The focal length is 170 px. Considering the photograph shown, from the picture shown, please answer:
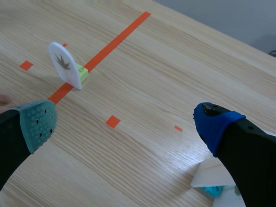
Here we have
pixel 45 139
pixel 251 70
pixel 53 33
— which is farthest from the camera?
pixel 251 70

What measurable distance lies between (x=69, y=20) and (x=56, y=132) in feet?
0.96

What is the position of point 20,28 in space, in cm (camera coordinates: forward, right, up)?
(39.0, -28.2, 17.4)

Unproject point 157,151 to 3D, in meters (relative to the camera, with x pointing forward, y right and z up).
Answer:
(0.294, 0.029, -0.085)

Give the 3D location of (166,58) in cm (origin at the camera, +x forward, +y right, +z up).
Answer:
(40.2, 6.1, 10.5)

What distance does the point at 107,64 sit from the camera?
0.37 metres

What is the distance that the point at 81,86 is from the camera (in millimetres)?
333

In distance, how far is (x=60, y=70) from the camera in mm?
314

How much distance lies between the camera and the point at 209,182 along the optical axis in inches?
8.79

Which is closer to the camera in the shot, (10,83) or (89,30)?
(10,83)

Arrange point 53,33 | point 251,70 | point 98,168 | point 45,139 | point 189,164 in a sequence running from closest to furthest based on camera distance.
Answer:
point 45,139 → point 98,168 → point 189,164 → point 53,33 → point 251,70

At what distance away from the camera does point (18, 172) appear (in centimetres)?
25.1

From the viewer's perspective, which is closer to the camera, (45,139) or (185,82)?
(45,139)

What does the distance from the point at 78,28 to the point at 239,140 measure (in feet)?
1.43

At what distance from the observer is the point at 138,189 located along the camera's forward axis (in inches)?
10.30

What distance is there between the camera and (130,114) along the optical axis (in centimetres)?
32.0

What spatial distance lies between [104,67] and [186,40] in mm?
231

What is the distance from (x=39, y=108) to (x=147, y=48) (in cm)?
35.6

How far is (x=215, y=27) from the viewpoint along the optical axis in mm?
1287

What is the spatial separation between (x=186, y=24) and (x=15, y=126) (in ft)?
1.64

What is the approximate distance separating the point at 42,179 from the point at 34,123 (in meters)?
0.21

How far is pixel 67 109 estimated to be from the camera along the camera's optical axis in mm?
308

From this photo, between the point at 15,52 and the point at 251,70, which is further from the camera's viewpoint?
the point at 251,70
